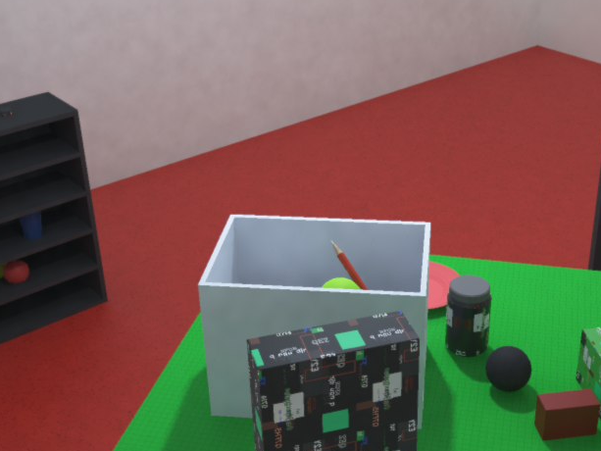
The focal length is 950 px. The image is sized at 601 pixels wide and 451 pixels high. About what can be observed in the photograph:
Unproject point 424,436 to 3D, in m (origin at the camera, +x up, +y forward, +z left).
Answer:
(-0.292, 1.302, -0.171)

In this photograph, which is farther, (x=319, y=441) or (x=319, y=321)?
(x=319, y=321)

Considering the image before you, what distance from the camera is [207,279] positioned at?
4.180ft

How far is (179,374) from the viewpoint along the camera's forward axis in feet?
4.756

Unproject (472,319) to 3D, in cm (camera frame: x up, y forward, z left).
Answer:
(-14.1, 141.5, -25.8)

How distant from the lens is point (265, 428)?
97.1 centimetres

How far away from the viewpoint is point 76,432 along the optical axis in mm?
2614

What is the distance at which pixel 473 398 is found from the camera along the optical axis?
136.9 cm

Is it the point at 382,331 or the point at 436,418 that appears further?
the point at 436,418

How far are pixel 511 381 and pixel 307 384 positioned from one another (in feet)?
1.599

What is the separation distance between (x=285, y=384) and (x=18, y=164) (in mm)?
2106

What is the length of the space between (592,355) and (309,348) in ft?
1.789

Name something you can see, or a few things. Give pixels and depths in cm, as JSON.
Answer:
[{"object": "ball", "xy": [508, 369], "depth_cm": 134.0}, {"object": "jar", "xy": [468, 316], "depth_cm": 141.4}, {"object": "block", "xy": [567, 414], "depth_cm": 126.5}, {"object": "pencil", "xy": [349, 268], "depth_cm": 134.7}]

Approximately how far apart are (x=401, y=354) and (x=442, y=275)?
2.267 feet

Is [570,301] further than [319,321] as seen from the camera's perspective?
Yes

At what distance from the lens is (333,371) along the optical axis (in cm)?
96.0

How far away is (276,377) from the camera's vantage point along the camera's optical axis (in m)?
0.945

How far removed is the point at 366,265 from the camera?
142.7 centimetres
